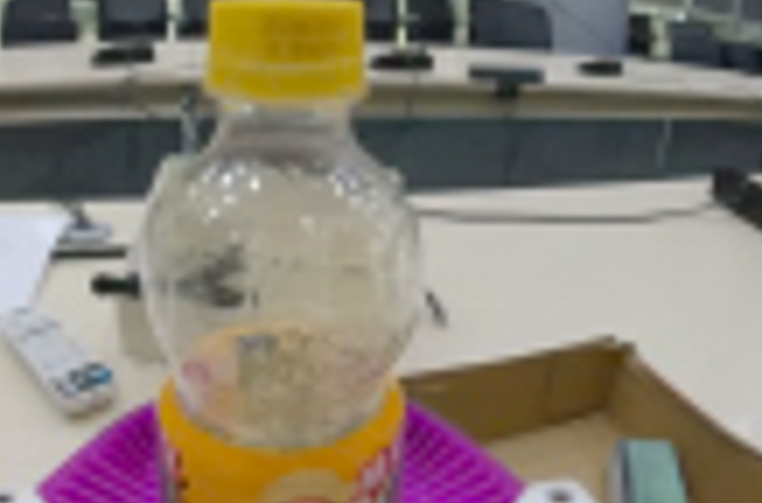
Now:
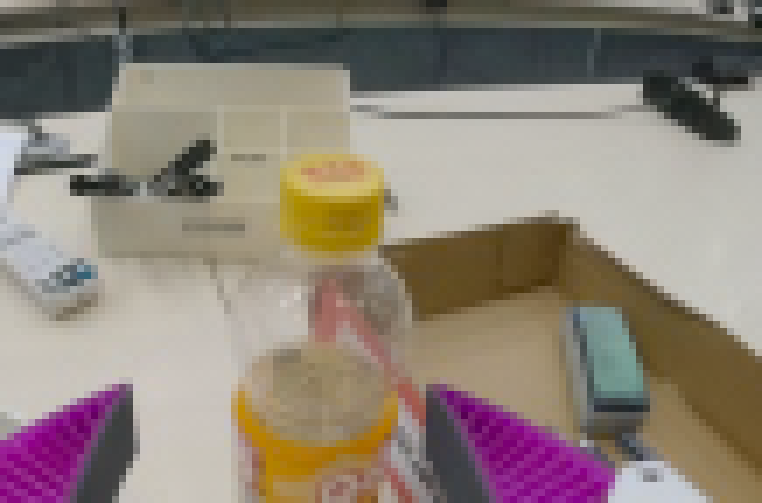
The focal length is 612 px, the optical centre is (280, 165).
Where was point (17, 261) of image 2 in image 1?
[34, 355]
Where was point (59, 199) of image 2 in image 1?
[91, 290]
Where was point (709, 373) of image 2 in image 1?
out of view
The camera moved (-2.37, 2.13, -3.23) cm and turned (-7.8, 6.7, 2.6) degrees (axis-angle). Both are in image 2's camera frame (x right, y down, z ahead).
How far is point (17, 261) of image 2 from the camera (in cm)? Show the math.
Match in image 1: (34, 355)
Lens distortion: too large to triangulate
Estimated depth ~ 44.6 cm
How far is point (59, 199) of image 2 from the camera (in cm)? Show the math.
Match in image 1: (91, 290)
Lens distortion: too large to triangulate
Estimated depth ~ 58.8 cm
